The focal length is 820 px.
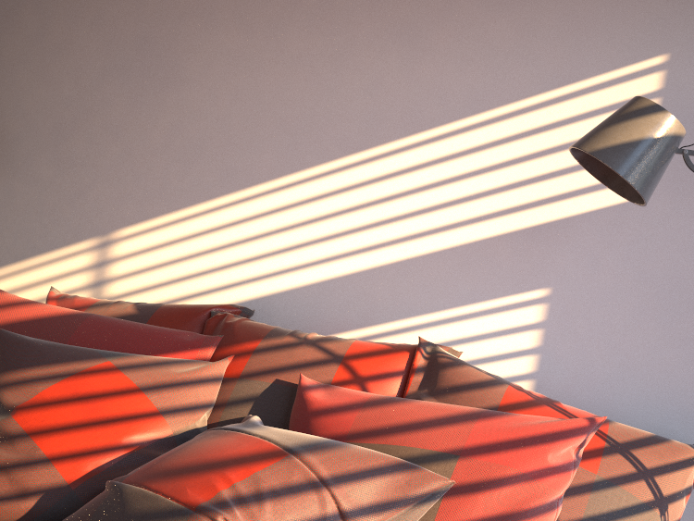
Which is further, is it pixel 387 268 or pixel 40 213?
pixel 40 213

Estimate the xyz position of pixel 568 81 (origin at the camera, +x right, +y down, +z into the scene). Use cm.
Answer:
(60, -48, 228)

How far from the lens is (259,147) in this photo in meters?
2.69

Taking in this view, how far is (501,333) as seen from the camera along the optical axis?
2291 mm

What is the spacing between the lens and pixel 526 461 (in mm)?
1623

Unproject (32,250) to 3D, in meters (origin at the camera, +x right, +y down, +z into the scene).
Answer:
(-1.18, -0.04, 3.07)

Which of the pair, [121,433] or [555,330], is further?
[555,330]

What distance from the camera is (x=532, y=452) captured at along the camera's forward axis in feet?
5.37

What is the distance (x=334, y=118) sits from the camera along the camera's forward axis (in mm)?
2578

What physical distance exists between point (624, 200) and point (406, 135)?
66 centimetres

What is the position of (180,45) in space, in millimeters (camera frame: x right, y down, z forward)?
(-568, -730, 2856)

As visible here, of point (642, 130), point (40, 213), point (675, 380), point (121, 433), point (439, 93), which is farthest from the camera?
point (40, 213)

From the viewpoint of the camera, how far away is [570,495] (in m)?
1.77

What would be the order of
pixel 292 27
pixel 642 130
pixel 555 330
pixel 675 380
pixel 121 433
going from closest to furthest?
pixel 642 130 → pixel 121 433 → pixel 675 380 → pixel 555 330 → pixel 292 27

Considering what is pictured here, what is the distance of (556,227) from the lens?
2.26m

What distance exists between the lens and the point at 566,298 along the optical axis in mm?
2225

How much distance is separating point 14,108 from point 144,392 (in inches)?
66.1

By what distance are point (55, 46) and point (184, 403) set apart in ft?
5.65

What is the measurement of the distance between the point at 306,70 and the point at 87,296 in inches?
44.3

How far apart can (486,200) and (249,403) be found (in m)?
0.88

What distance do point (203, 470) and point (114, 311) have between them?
1.13m

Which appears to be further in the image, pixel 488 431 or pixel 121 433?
pixel 121 433

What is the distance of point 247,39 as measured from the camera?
108 inches
